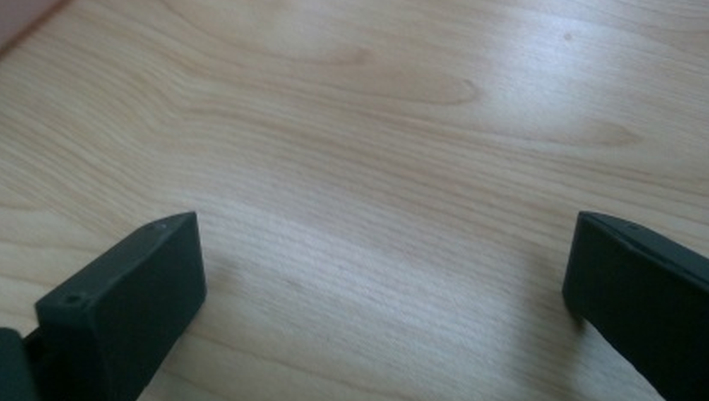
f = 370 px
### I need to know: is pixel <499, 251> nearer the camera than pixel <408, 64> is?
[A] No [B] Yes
[B] Yes

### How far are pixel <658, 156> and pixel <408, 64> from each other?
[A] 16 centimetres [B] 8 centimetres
[B] 8 centimetres

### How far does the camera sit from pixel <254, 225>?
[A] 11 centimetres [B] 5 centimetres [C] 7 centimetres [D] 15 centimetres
[A] 11 centimetres

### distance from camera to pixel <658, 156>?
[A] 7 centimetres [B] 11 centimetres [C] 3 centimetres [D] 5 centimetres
[B] 11 centimetres

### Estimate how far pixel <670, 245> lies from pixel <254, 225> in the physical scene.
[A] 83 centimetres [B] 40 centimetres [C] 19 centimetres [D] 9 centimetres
[D] 9 centimetres

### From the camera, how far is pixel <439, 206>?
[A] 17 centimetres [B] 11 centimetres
[B] 11 centimetres

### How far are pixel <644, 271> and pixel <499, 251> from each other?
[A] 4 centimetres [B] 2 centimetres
[A] 4 centimetres

